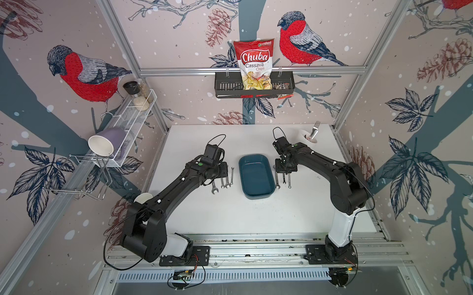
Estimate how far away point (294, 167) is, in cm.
86.3
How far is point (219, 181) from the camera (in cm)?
97.6
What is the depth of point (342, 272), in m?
0.707
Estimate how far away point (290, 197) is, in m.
0.919
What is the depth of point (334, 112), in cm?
122.2
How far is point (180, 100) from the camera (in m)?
1.121
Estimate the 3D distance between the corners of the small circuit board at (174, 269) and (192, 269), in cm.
7.8
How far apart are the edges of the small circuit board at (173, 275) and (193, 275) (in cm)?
8.3
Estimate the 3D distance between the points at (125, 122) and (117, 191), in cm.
31.7
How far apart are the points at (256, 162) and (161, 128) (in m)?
0.708
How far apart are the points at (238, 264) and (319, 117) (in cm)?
100.2
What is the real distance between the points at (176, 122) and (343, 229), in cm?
111.9
